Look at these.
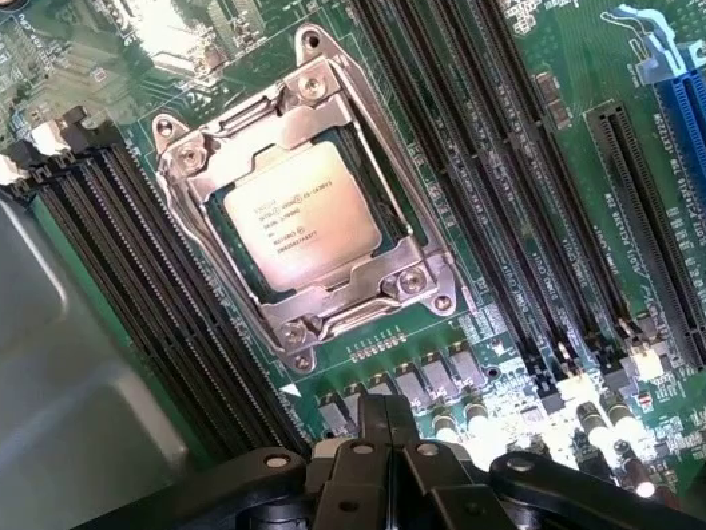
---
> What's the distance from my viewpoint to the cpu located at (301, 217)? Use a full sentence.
Seen from the camera, the cpu located at (301, 217) lies at a depth of 17.1 cm.
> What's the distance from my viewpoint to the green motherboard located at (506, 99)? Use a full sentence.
The green motherboard located at (506, 99) has a depth from the camera of 15.8 cm.
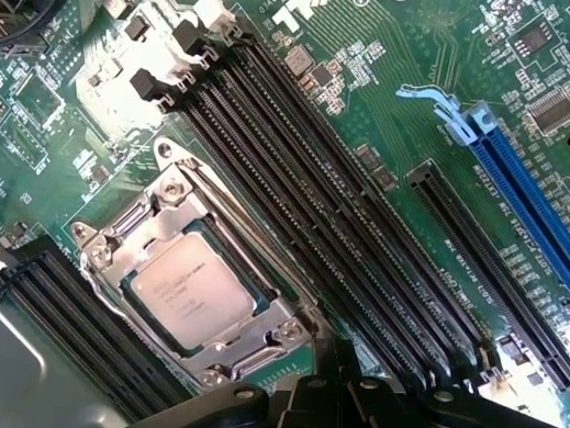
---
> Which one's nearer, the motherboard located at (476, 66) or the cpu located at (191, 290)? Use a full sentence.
Of the cpu located at (191, 290) and the motherboard located at (476, 66), the one nearer the lens is the motherboard.
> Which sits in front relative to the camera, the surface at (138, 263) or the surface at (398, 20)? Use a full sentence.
Depth-wise, of the surface at (138, 263) and the surface at (398, 20), the nearer is the surface at (398, 20).
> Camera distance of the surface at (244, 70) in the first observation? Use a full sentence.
Measured from the camera, the surface at (244, 70) in the first observation is 16.7 cm away.
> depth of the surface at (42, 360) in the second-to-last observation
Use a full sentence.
The camera's distance to the surface at (42, 360) in the second-to-last observation comes out to 17.2 cm.
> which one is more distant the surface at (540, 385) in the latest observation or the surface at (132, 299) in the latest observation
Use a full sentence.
When the surface at (540, 385) in the latest observation and the surface at (132, 299) in the latest observation are compared by camera distance, the farther is the surface at (132, 299) in the latest observation.
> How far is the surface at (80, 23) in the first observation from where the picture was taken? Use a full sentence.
In camera coordinates, the surface at (80, 23) in the first observation has a depth of 16.8 cm.
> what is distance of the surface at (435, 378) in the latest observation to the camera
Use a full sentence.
Seen from the camera, the surface at (435, 378) in the latest observation lies at a depth of 15.4 cm.
